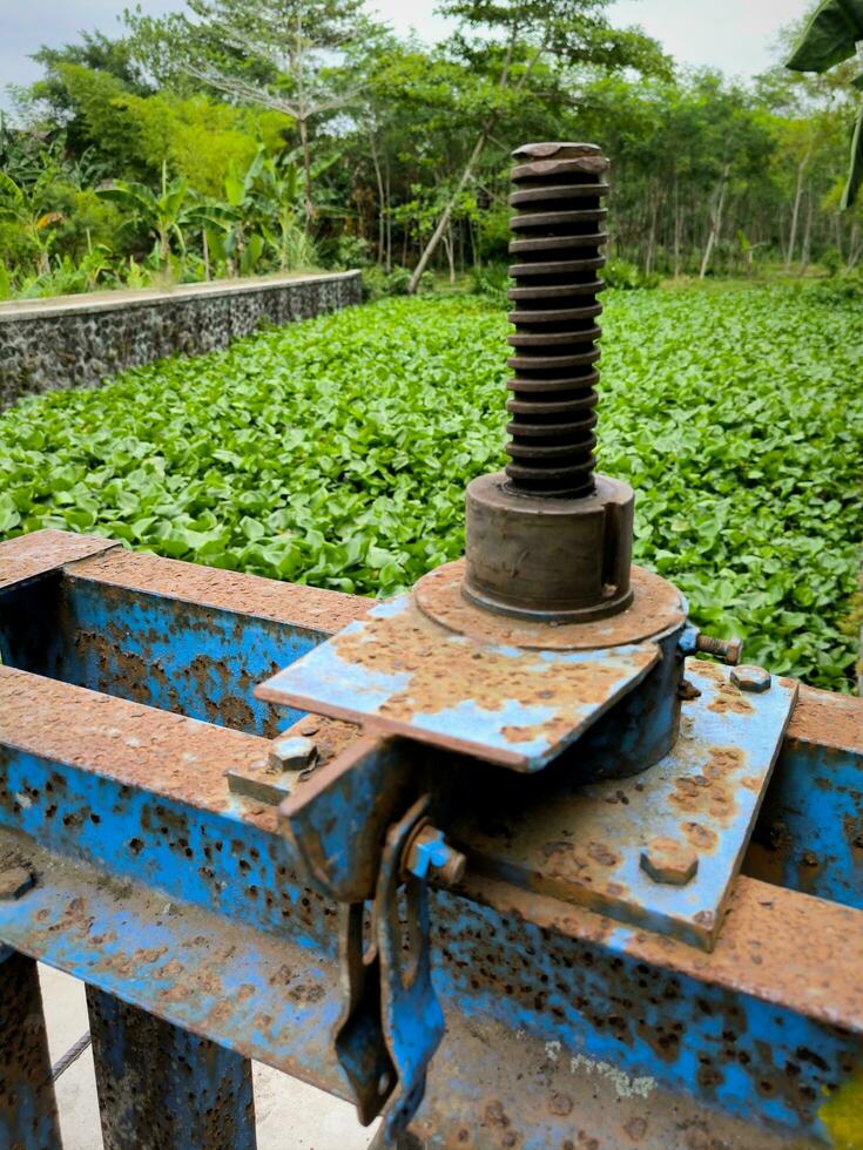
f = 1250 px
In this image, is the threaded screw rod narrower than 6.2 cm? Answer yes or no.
yes
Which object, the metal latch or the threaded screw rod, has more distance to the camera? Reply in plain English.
Between the threaded screw rod and the metal latch, the one that lies farther from the camera is the threaded screw rod.
